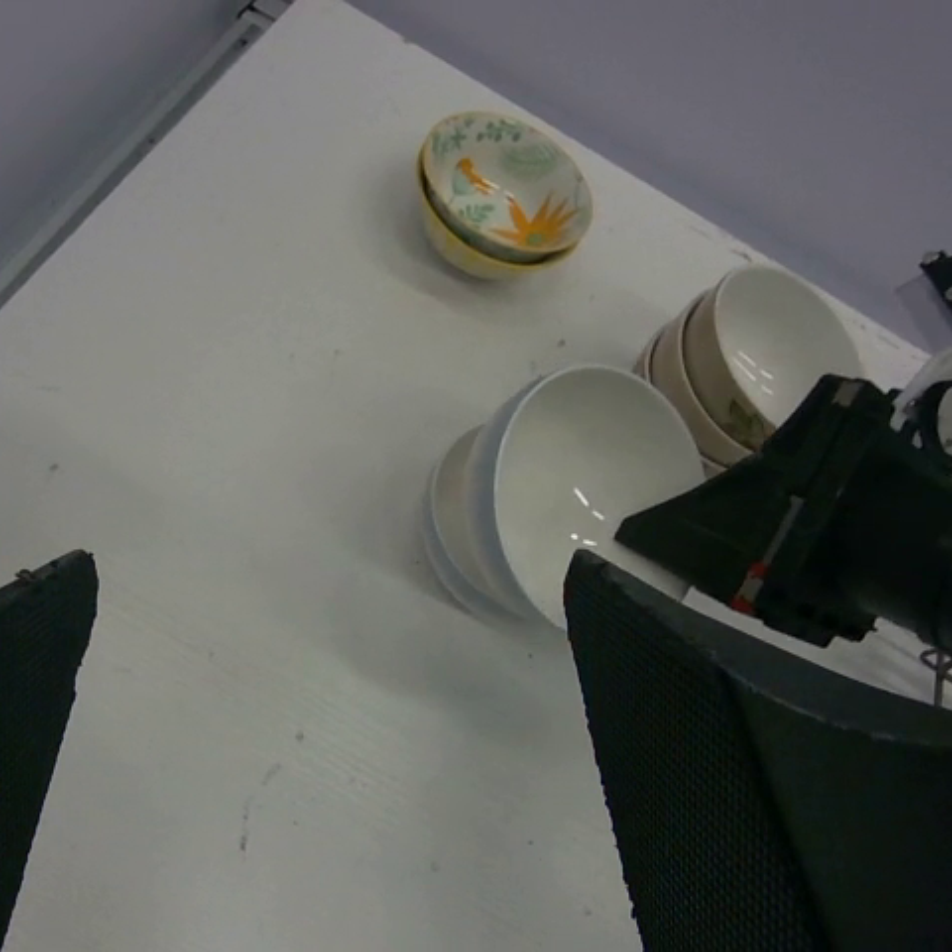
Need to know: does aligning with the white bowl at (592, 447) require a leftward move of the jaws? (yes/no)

no

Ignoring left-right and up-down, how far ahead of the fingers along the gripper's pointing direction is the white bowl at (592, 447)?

approx. 0.185 m

